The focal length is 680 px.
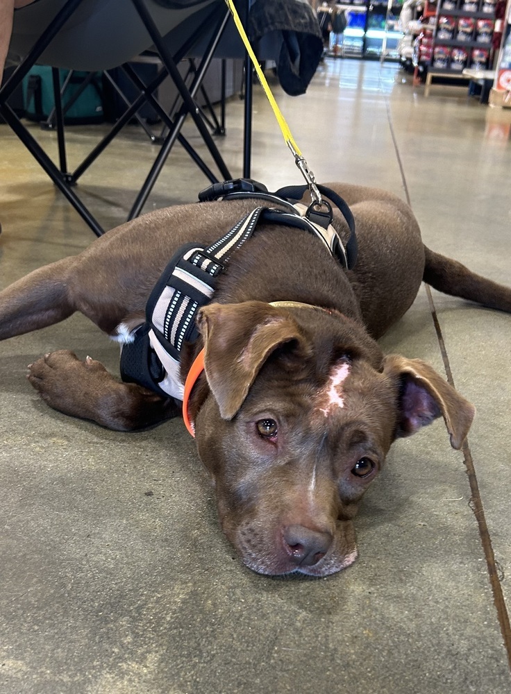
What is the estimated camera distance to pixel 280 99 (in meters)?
11.0

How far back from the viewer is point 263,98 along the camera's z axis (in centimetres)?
1070

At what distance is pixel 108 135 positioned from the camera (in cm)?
427

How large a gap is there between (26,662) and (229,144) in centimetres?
577

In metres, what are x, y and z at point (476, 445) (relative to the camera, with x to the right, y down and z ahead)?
(0.69, 0.31, 2.15)

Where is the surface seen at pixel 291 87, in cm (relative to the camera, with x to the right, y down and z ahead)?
(20, -145, 383)

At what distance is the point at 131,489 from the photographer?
1.76 metres

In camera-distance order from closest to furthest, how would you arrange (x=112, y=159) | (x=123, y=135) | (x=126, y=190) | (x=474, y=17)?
1. (x=126, y=190)
2. (x=112, y=159)
3. (x=123, y=135)
4. (x=474, y=17)

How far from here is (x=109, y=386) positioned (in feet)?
6.56

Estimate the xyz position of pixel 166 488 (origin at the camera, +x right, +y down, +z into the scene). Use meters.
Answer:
(-0.23, 0.37, 1.78)

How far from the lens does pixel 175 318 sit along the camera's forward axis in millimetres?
1802

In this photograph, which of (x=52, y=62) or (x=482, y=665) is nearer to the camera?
(x=482, y=665)

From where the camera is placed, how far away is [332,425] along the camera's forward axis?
1.52 metres

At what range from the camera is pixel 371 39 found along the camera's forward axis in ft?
80.9

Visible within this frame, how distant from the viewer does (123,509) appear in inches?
66.6

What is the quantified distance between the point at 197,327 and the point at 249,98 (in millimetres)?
2305

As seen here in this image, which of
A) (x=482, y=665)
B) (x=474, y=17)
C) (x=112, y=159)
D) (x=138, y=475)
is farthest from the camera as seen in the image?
(x=474, y=17)

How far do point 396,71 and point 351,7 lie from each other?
17.1 feet

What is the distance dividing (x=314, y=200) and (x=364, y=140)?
547cm

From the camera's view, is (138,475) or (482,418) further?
(482,418)

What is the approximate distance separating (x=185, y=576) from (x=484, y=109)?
38.1 feet

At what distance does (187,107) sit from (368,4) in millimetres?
23447

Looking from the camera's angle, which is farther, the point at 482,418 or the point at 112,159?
the point at 112,159
